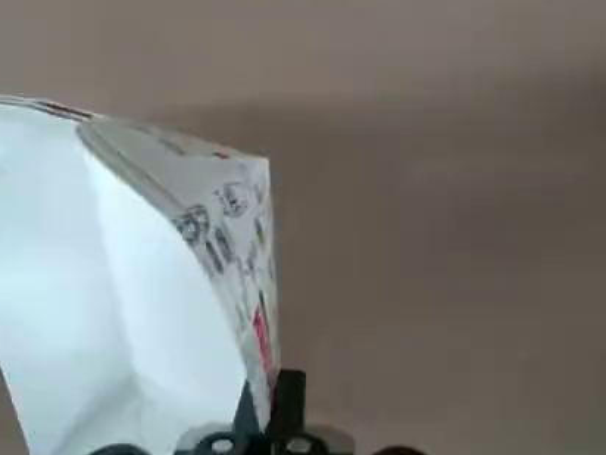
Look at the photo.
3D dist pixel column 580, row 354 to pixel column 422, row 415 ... 9 cm.
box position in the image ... column 84, row 265
